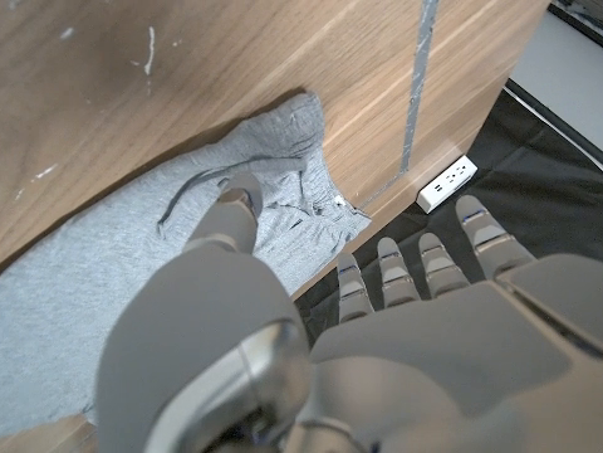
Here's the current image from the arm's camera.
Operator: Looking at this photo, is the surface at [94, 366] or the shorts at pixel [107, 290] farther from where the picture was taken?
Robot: surface at [94, 366]
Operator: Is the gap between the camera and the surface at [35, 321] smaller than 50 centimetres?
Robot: Yes
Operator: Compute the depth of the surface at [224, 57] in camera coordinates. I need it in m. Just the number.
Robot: 0.170
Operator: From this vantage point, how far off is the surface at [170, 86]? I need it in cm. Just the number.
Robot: 16.6
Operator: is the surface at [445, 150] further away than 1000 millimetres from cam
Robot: No
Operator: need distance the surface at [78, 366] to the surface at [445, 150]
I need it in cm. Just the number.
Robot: 65.7
